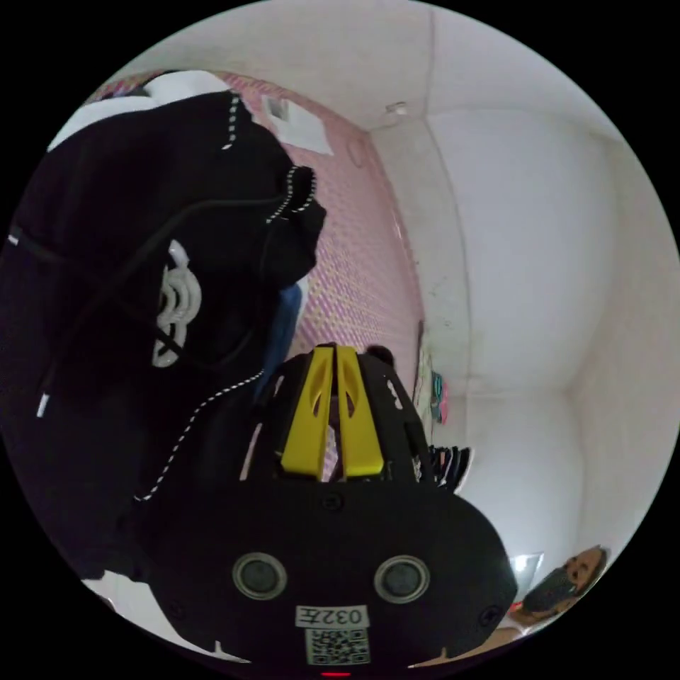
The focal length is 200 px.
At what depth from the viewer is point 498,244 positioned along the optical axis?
120.1 centimetres

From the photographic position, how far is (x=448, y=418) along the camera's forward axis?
2699 mm

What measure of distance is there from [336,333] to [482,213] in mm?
1543

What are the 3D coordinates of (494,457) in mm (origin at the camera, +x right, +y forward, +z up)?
(2107, 2031, -1520)

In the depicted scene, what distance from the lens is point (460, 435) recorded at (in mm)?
2451

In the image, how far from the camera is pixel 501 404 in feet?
8.020

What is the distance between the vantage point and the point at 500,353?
6.599 ft

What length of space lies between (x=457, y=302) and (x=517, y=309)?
0.674 m

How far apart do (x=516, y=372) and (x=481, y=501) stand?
5.876 feet

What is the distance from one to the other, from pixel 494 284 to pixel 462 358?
43.20 inches

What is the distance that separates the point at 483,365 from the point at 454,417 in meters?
0.958

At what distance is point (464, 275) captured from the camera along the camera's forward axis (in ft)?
5.085

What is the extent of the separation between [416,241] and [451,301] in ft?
2.317

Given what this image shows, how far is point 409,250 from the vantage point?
1.598 meters

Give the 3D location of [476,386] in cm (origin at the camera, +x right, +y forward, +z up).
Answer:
(201.8, 256.6, -58.6)

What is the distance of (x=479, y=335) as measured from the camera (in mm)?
1955

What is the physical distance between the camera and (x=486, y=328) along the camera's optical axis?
6.081ft

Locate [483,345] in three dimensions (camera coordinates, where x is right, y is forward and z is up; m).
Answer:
(1.686, 2.028, 0.024)
